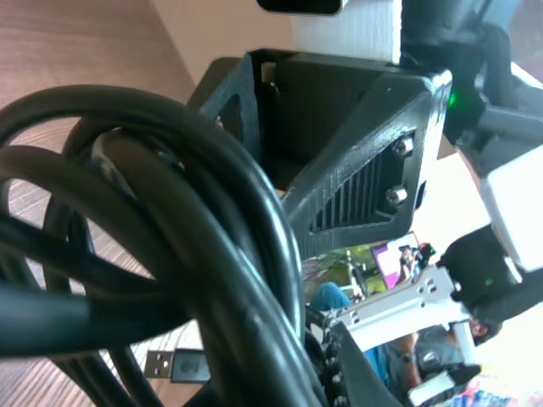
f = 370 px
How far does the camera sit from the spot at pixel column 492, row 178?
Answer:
Depth: 0.264m.
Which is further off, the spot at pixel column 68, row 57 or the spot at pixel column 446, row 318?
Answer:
The spot at pixel column 68, row 57 is further.
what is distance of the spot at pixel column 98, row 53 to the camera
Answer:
0.561m from the camera.
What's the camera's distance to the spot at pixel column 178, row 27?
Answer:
Somewhere near 0.843m.
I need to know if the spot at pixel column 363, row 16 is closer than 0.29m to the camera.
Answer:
yes
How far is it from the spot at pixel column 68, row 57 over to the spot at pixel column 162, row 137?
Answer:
Close to 0.510m.
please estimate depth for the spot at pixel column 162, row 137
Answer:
Close to 0.078m.
